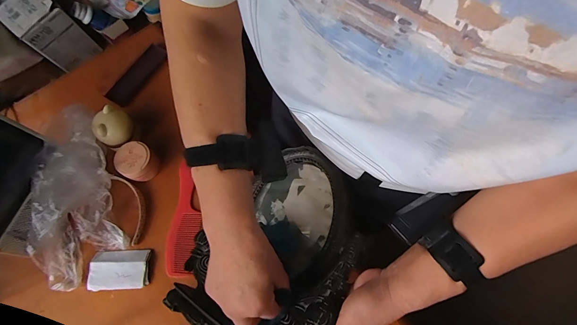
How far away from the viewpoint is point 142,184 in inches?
22.11

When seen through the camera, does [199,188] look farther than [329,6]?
Yes

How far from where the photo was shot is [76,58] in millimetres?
863

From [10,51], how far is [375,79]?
0.975 meters

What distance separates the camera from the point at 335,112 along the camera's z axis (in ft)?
0.915

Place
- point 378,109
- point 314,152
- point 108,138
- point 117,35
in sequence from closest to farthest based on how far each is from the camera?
1. point 378,109
2. point 314,152
3. point 108,138
4. point 117,35

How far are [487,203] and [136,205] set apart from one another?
1.762 feet

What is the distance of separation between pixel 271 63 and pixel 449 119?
0.525 ft

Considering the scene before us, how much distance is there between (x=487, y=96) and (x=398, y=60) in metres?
0.051

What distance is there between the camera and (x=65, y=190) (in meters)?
0.490

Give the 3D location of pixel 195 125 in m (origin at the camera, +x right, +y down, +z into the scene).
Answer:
(-0.094, -0.037, 0.307)

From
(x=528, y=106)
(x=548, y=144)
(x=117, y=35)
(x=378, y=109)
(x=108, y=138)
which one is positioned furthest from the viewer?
(x=117, y=35)

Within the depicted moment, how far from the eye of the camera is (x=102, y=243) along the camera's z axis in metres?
0.522

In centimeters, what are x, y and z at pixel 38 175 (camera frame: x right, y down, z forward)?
(-39.4, 2.1, 47.9)

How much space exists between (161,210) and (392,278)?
0.413 meters

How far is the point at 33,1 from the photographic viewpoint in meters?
0.754

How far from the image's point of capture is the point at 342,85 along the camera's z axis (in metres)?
0.236

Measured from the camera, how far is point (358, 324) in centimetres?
32.0

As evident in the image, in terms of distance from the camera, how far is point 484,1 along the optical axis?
0.456ft

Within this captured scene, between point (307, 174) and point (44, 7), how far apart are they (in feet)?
2.563

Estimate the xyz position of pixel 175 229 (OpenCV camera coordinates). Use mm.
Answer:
(-196, 116, 528)

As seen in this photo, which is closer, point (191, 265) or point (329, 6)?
point (329, 6)

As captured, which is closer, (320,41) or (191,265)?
(320,41)
